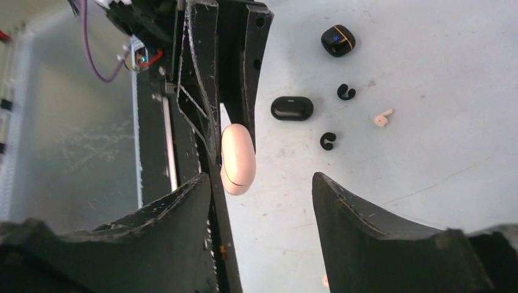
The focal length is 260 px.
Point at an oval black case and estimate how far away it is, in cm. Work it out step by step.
Location: (292, 108)
Edges: (270, 108), (313, 108)
Span in the image = 313 - 270 = 43 px
Physical span: about 6.6 cm
Distance from the camera = focal length * physical span / span in the image = 260 * 6.6 / 43 = 39.9 cm
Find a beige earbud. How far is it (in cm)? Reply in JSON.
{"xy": [383, 117], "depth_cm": 36.6}
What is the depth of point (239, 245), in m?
0.384
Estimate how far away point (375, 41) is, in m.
0.416
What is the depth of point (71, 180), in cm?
52.8
